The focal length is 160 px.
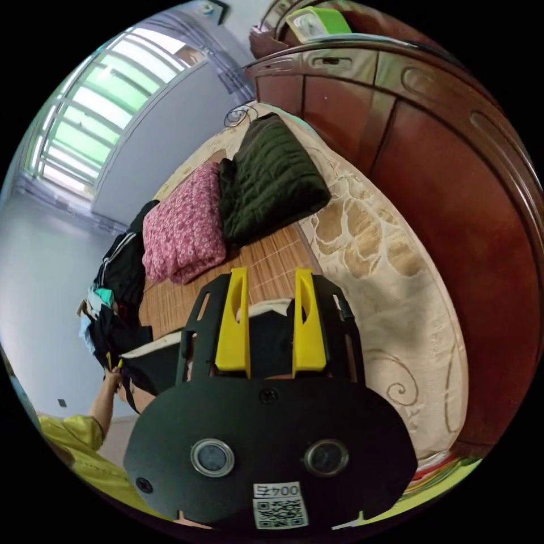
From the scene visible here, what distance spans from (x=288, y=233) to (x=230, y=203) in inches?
8.50

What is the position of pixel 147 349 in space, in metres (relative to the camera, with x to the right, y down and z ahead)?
(-0.683, 0.395, 0.634)

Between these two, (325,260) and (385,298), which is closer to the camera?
(385,298)

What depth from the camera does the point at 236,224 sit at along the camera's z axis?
0.443 m

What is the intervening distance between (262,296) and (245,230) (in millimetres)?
188

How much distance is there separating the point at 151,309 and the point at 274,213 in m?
0.845

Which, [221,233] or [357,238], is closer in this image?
[357,238]

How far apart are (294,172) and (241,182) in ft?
0.733

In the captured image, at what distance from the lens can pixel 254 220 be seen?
0.408 meters

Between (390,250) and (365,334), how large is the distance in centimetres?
17.7

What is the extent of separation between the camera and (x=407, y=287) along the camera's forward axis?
21.9 centimetres

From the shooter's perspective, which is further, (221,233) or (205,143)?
(205,143)

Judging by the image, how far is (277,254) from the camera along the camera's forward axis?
442mm

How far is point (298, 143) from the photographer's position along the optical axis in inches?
14.59

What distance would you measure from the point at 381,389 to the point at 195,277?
688 millimetres

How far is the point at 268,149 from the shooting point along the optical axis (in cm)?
39.1

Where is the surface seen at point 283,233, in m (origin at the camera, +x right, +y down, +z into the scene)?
(0.029, -0.122, 0.446)

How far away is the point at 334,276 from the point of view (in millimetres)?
351

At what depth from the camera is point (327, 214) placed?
0.371m

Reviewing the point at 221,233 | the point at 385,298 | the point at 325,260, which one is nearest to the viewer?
the point at 385,298

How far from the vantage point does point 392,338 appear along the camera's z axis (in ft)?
0.787

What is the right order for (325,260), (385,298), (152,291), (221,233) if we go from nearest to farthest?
(385,298) → (325,260) → (221,233) → (152,291)

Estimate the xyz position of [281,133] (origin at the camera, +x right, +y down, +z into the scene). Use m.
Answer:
(0.025, -0.453, 0.381)
